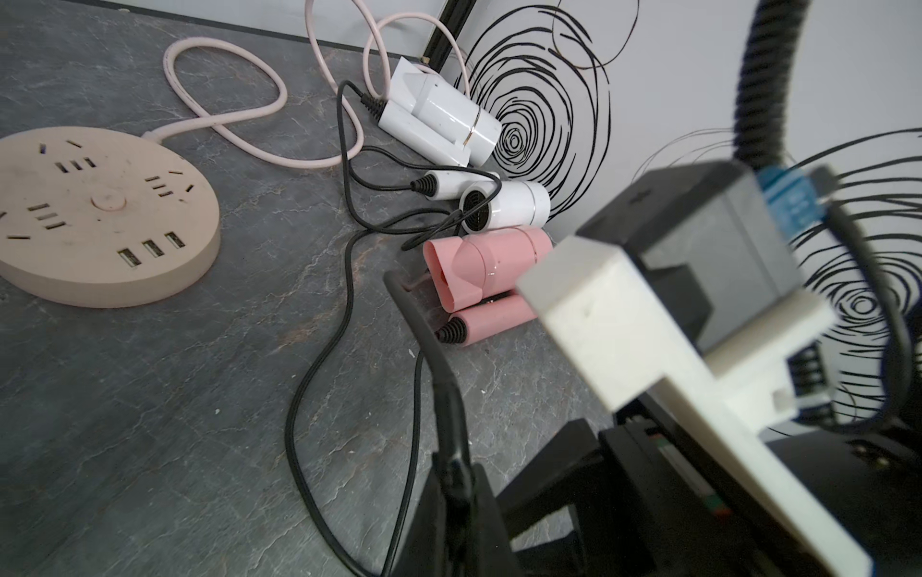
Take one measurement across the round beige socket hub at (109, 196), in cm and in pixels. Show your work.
Physical size ≈ 11.1 cm
Endpoints: (109, 131), (109, 307)
Size in the image = 307 - 131 = 176 px
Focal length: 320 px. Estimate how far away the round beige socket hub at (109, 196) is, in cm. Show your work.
Distance = focal length · physical size / size in the image = 320 · 11.1 / 176 = 20.2 cm
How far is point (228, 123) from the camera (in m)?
0.298
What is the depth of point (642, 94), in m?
0.448
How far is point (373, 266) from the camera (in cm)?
31.4
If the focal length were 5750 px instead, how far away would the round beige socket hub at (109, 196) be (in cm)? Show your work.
Distance = focal length · physical size / size in the image = 5750 · 11.1 / 176 = 362.6 cm
